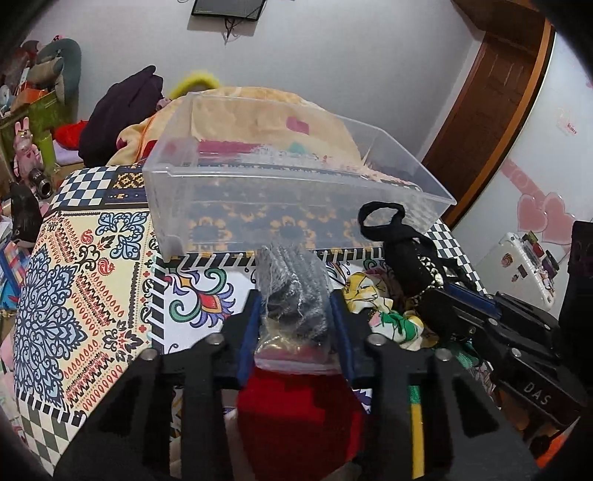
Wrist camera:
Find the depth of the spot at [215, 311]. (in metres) 0.133
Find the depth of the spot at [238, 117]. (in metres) 0.222
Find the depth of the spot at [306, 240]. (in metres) 0.176
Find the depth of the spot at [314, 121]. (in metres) 0.251
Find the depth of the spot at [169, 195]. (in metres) 0.105
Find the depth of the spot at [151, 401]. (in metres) 0.043
